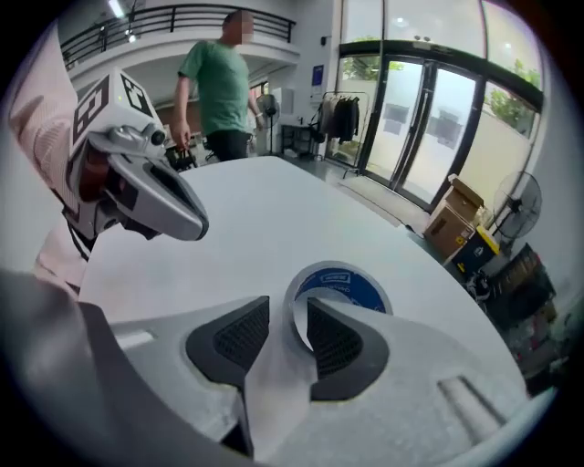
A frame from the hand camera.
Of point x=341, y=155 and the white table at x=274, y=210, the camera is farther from point x=341, y=155.
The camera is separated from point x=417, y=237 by 132.5 cm.
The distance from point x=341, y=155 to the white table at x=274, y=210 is 332.6 cm.
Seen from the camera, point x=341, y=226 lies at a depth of 27.0 cm.
